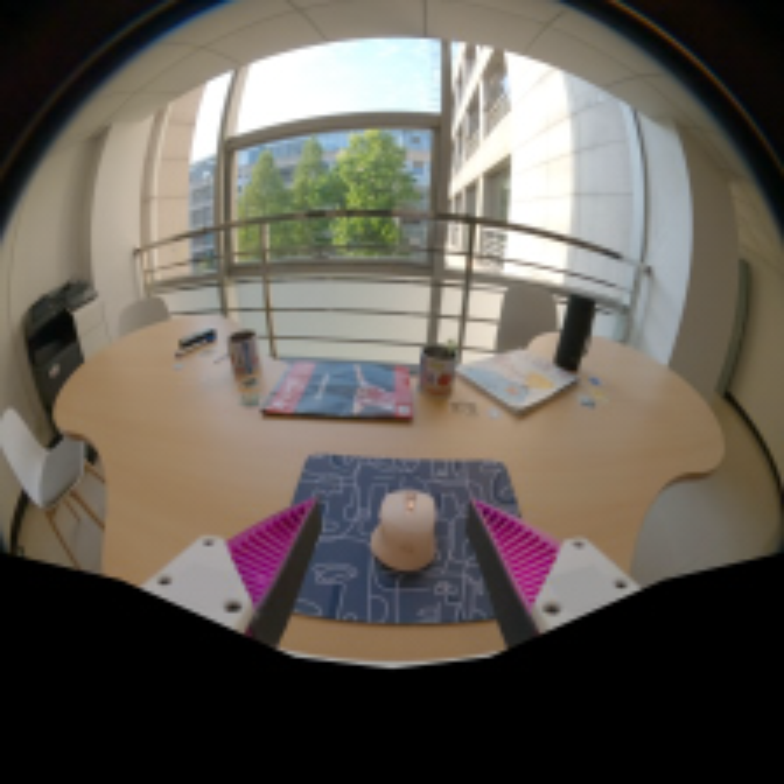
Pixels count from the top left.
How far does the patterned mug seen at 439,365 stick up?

about 3.6 inches

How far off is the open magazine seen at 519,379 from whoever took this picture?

about 26.6 inches

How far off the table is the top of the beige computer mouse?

about 1.8 inches

